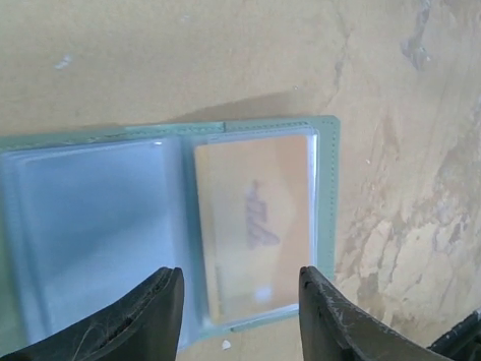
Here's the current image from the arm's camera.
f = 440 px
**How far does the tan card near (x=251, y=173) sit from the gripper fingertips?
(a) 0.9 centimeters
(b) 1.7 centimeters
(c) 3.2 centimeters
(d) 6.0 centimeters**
d

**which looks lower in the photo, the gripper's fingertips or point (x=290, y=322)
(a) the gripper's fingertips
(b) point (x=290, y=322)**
b

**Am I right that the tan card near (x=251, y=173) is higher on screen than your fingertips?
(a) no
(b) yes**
b

